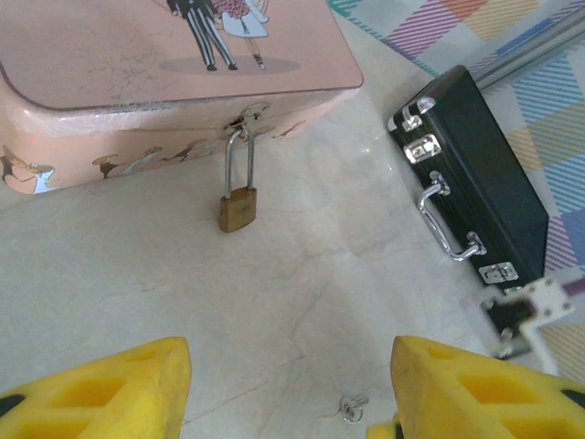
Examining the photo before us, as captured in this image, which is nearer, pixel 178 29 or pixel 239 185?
pixel 178 29

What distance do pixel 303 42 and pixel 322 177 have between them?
5.30 inches

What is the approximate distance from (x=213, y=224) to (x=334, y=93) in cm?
13.0

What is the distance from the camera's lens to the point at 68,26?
0.146 metres

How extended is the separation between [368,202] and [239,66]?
0.230 meters

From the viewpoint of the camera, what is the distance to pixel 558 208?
0.603 metres

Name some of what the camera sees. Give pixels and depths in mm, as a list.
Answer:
- small brass padlock (239, 208): 254 mm
- key (352, 404): 289 mm
- pink picture-lid box (138, 82): 160 mm

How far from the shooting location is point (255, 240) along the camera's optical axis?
0.280 metres

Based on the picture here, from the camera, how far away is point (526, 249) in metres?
0.465

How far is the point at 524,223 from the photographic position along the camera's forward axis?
19.35 inches

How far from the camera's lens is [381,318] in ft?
1.132

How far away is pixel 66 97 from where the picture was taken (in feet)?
0.450

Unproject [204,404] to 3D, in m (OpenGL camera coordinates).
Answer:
(-0.051, -0.112, -0.217)

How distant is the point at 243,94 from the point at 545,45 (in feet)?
2.217

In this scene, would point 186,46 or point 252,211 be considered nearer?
point 186,46

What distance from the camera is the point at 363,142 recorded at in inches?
16.60

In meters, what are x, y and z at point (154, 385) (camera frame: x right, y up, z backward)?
(-0.026, -0.032, -0.070)

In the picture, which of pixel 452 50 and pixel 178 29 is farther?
pixel 452 50
